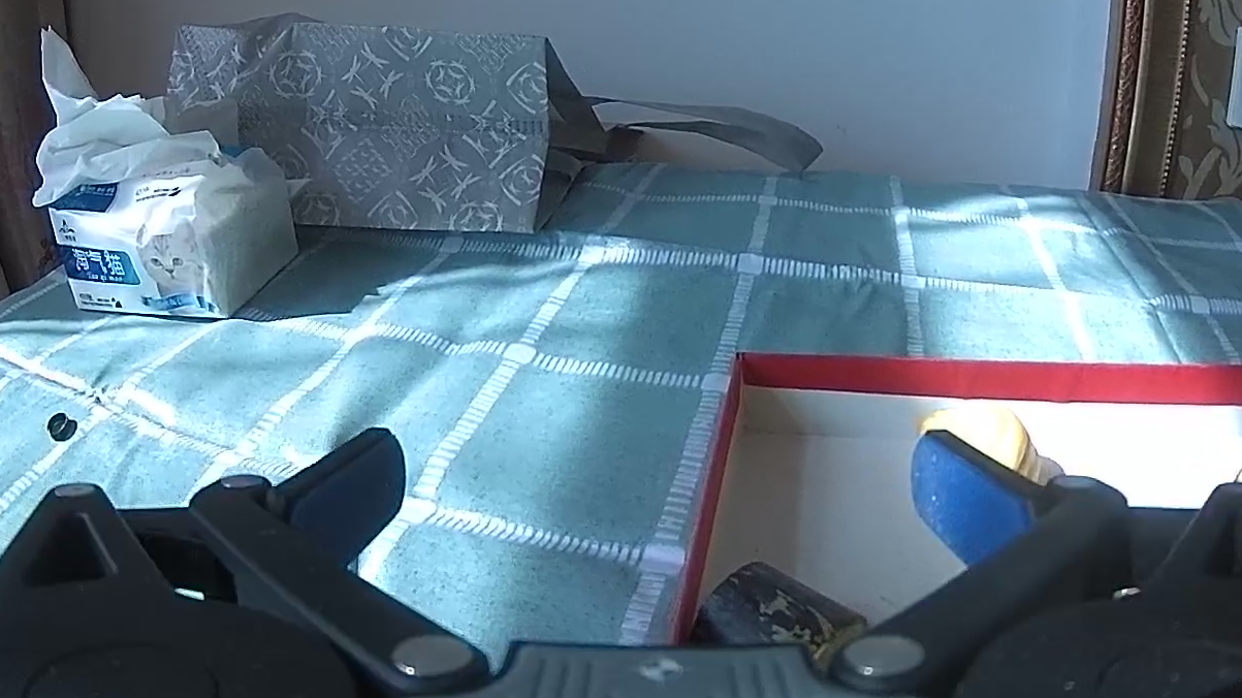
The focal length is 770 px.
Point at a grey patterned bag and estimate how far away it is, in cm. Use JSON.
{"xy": [411, 130], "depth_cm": 46.2}
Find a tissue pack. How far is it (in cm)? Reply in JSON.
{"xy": [193, 238], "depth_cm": 34.9}
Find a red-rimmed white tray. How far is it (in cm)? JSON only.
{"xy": [806, 470], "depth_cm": 26.6}
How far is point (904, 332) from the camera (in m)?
0.359
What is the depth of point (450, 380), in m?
0.323
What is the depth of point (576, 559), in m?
0.235
